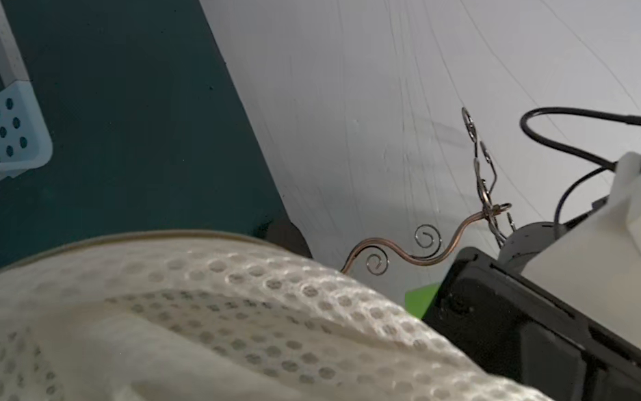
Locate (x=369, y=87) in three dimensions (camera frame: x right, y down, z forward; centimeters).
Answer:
(8.3, -17.6, 75.4)

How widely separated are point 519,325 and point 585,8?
2.059 feet

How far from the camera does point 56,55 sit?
1.653 feet

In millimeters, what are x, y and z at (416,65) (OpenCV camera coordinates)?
(155, -202, 717)

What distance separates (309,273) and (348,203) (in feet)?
2.33

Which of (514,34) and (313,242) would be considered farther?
(313,242)

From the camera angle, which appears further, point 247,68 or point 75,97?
point 247,68

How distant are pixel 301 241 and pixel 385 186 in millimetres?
163

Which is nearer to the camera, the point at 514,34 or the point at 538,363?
the point at 538,363

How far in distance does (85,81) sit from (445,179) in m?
0.51

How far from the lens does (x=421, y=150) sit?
2.402 ft

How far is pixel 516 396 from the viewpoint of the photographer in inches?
3.53

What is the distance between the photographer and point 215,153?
2.204ft

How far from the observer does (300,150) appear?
0.82 m

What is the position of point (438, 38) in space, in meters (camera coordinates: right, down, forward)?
(0.186, -0.236, 0.698)

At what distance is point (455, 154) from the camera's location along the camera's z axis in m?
0.71

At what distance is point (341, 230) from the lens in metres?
0.81

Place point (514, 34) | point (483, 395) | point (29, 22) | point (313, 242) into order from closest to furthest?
point (483, 395) → point (29, 22) → point (514, 34) → point (313, 242)

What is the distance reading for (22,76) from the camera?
1.214ft

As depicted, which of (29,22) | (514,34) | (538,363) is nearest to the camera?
(538,363)

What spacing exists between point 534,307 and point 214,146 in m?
0.58

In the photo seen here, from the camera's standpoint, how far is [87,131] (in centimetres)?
50.5

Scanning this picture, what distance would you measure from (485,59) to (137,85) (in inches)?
19.11
